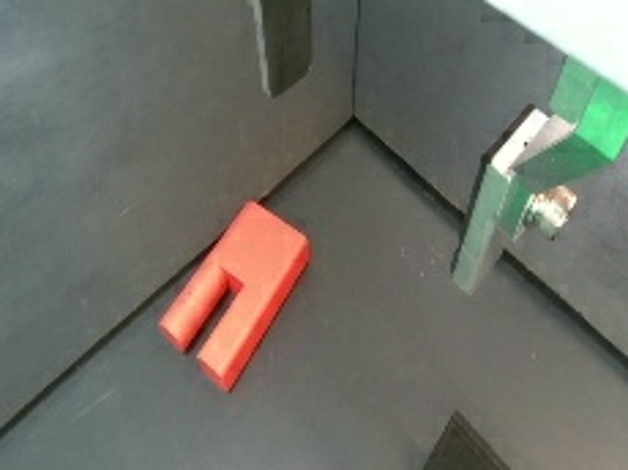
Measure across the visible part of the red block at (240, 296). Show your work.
True size ≈ 6.2 cm
Opposite edges: (199, 266), (272, 319)
Size in the image = √((272 - 199)² + (319 - 266)²) = 90 px
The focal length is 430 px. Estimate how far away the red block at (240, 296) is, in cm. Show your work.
Depth = focal length · true size / size in the image = 430 · 6.2 / 90 = 29.6 cm
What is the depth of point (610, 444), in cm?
28.0
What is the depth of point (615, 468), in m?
0.273
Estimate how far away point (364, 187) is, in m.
0.383
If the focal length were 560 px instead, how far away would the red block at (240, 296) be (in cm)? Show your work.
Depth = focal length · true size / size in the image = 560 · 6.2 / 90 = 38.6 cm
